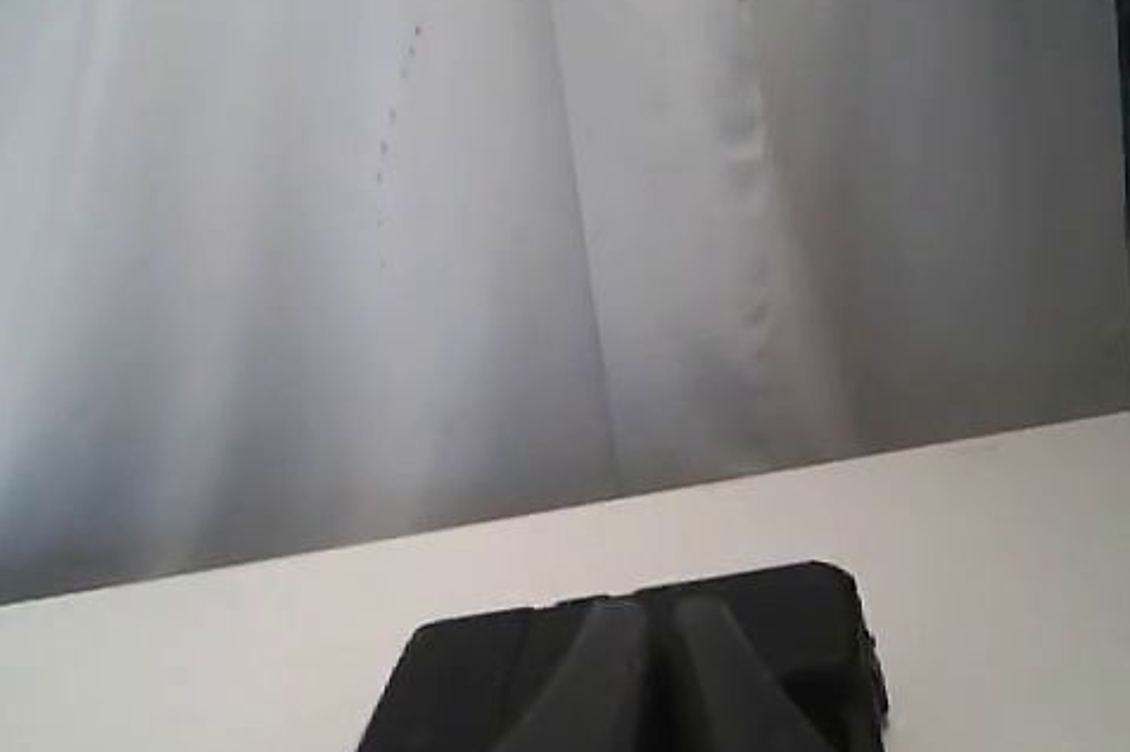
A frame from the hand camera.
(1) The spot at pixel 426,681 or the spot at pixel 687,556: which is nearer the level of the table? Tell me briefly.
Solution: The spot at pixel 687,556 is lower.
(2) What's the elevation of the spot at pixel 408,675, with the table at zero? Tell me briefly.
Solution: It's 2.1in up.
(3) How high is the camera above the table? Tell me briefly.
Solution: The camera is at 13.5in.
